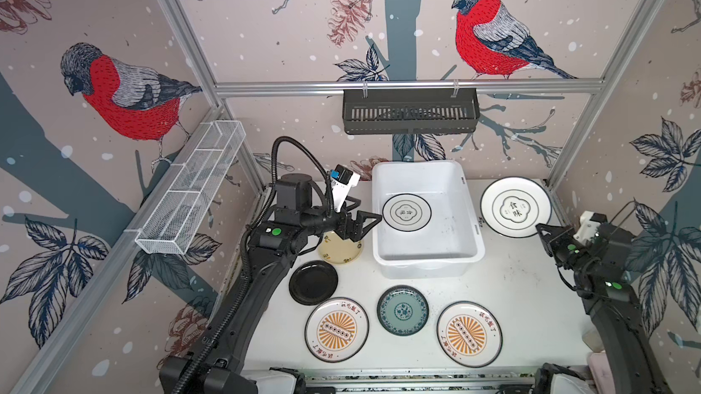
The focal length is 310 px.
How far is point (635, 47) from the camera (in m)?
0.840
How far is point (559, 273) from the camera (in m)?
0.685
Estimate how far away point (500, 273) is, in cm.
97.9
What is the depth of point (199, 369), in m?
0.390
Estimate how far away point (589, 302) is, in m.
0.568
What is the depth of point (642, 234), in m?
0.806
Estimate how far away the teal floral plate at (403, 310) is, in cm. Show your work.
Edges: (377, 310), (429, 310)
True size ≈ 15.2 cm
Apparent size = 429 − 377 = 52 px
Depth = focal length × true size ÷ apparent size = 310 × 15.2 ÷ 52 = 90.6 cm
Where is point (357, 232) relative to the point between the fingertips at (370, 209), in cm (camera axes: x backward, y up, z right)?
8.5, -4.8, -2.0
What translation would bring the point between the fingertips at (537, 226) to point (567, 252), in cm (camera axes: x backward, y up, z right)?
11.7, -5.0, 0.9
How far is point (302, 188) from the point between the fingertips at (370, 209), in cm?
20.0
